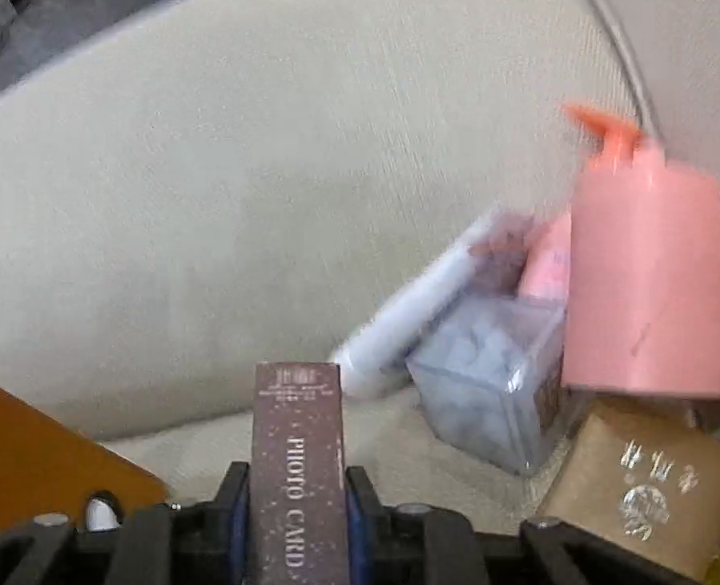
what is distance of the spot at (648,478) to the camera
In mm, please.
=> 164 mm
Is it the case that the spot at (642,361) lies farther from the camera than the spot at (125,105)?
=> No
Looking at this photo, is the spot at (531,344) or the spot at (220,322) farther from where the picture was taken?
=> The spot at (220,322)
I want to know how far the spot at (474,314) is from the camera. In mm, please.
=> 229 mm
